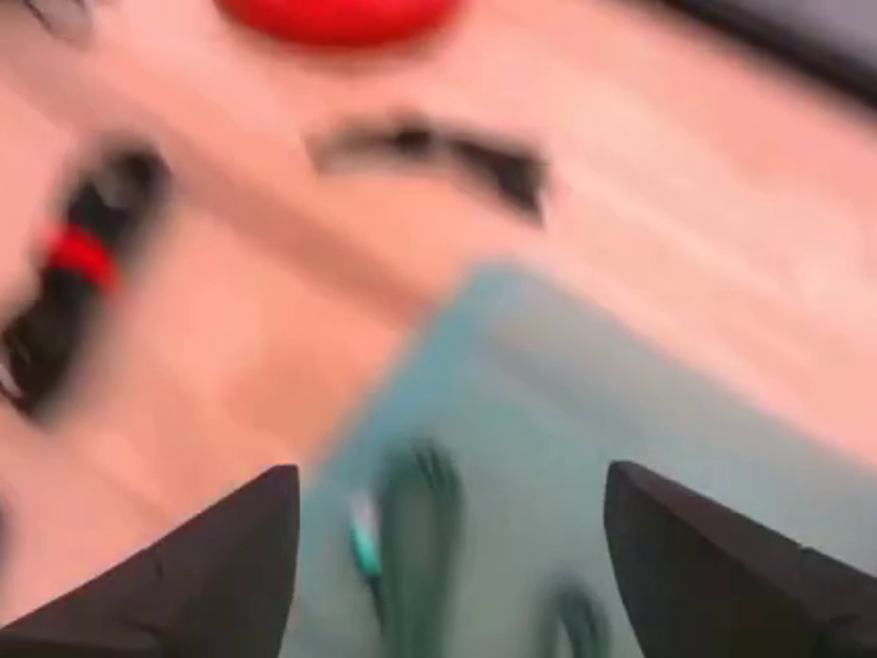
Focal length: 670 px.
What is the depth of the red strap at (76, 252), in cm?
24.5
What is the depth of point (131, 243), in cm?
27.9
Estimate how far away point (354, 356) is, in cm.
27.8
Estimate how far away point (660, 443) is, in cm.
26.9
